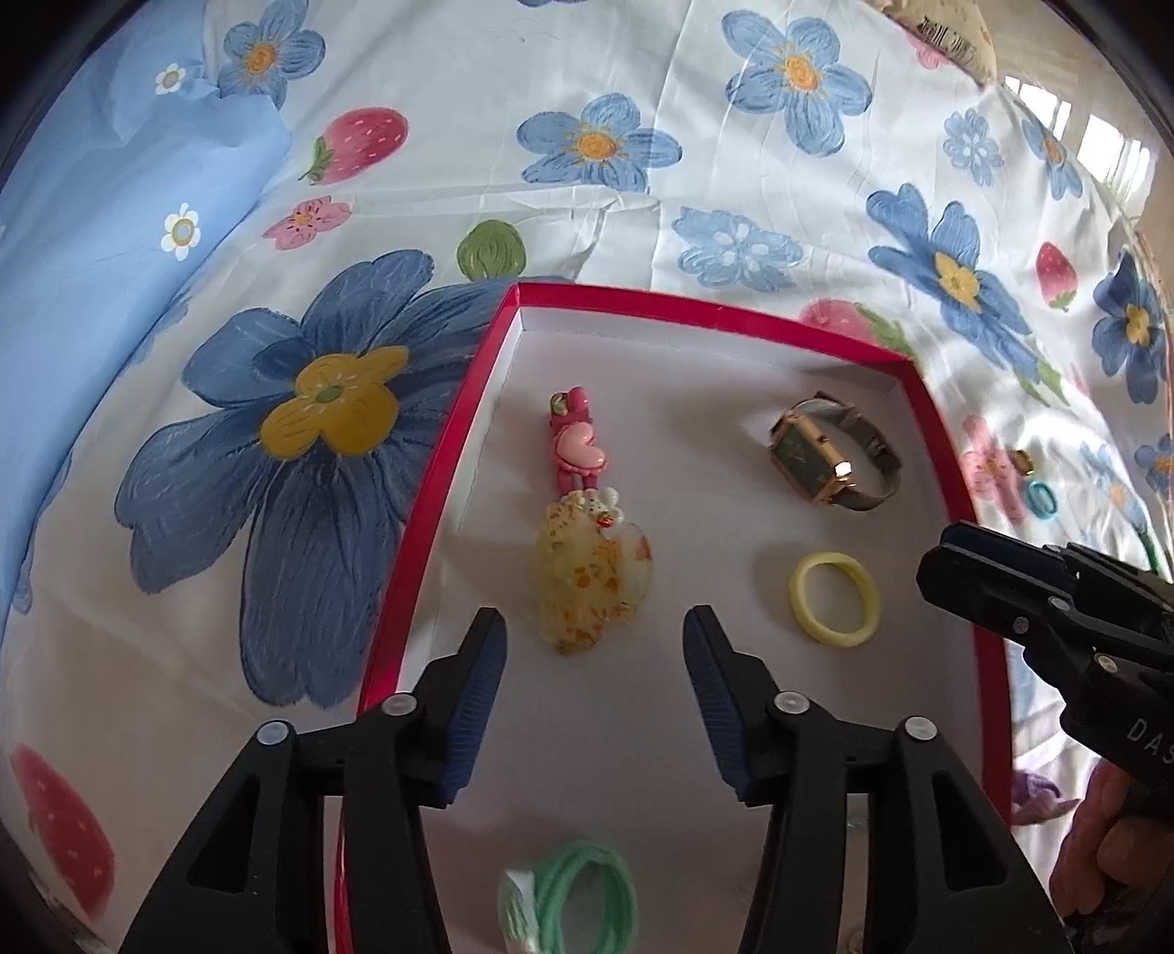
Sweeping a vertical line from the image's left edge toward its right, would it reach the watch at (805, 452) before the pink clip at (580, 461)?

no

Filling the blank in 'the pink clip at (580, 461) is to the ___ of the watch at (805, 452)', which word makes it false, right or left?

right

